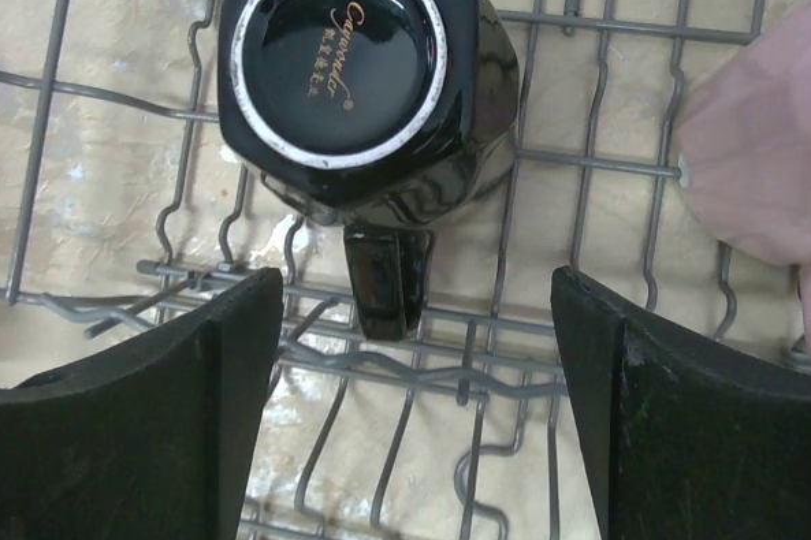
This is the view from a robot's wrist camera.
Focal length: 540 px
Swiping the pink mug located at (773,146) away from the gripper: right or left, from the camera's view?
right
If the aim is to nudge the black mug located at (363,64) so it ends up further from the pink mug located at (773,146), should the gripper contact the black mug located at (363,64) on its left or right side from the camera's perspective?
right
